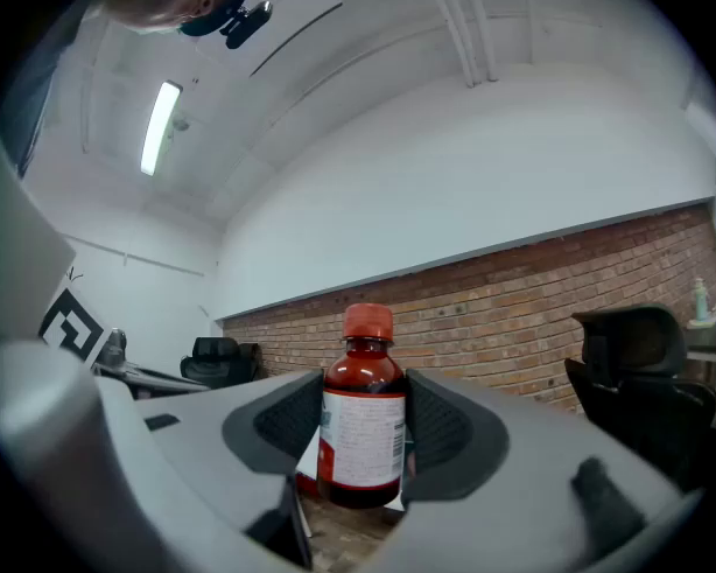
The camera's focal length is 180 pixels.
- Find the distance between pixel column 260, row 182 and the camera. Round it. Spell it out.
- Two hundred thirteen centimetres
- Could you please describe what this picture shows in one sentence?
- A gripper holds a small dark-red bottle with a red cap and a printed label, in a room with white upper walls, a brick lower wall and black office chairs.
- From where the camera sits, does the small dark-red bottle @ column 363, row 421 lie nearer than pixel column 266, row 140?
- Yes
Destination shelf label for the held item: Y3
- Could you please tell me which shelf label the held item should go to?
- The held item should go to shelf Y3.
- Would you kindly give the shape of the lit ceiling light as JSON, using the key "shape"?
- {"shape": "long rectangle"}
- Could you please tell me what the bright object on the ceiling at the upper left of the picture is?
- It is a long ceiling light that is switched on.
